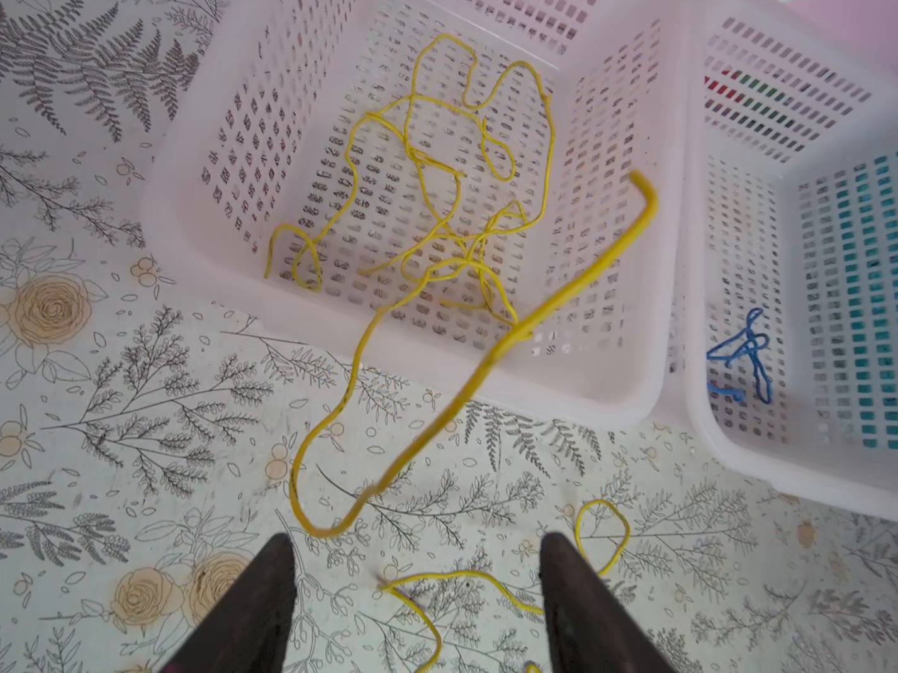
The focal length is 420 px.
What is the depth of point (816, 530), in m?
0.367
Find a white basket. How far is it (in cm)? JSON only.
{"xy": [822, 226], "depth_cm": 41.1}
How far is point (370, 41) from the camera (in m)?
0.343
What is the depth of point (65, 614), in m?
0.219
